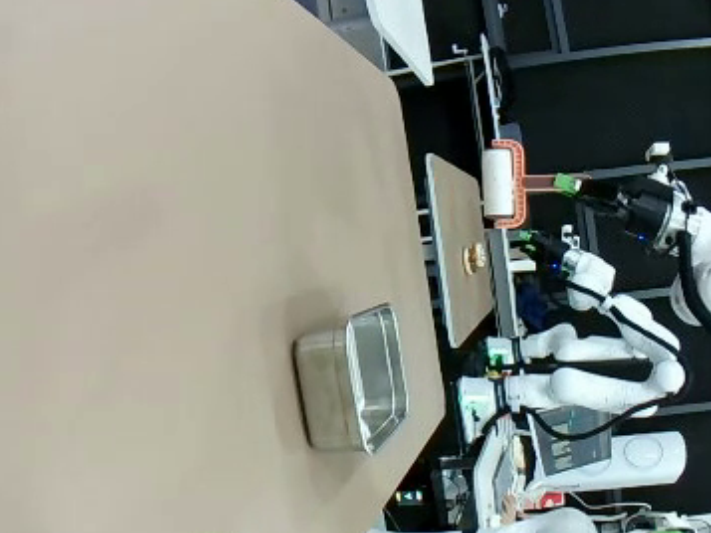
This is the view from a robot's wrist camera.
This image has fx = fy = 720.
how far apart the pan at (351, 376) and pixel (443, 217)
54.4 inches
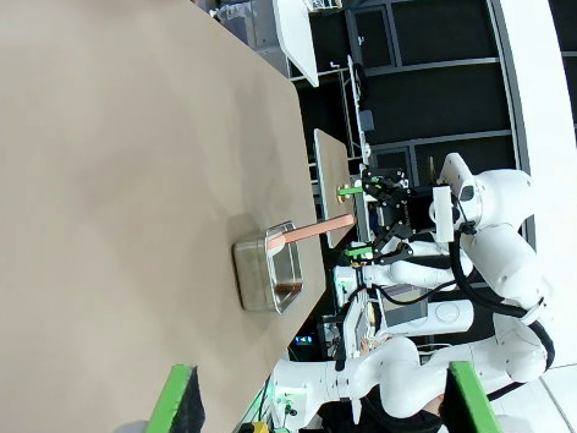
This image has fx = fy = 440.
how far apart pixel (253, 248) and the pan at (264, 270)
1.4 inches
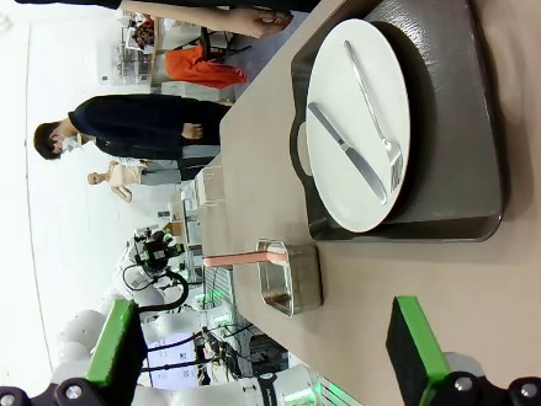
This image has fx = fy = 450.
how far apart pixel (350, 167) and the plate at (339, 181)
1.3 inches
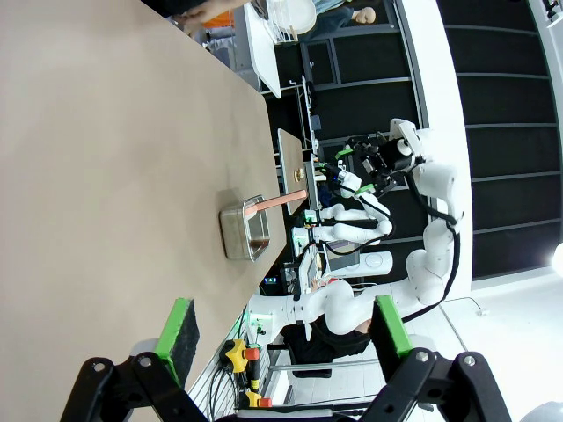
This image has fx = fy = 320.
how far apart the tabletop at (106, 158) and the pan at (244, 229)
13.3 inches
